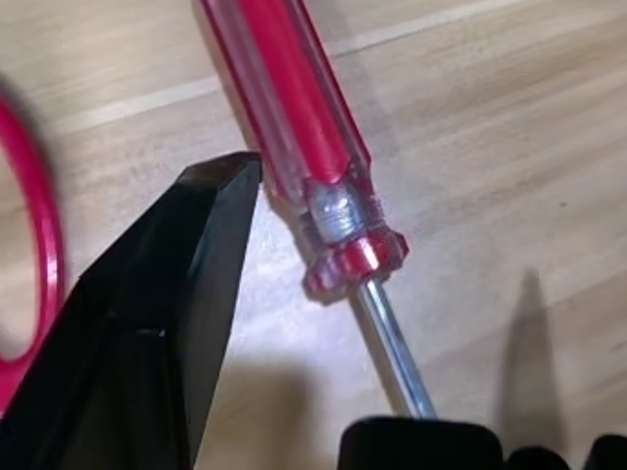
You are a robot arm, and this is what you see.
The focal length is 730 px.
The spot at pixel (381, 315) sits 165 mm from the camera.
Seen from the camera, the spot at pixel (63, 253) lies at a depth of 174 mm.
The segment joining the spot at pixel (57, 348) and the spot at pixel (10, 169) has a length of 113 mm.
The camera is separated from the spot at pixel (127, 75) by 184 mm.
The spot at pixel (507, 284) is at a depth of 173 mm.
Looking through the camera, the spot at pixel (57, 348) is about 79 mm away.
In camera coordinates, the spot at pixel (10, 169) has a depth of 179 mm.
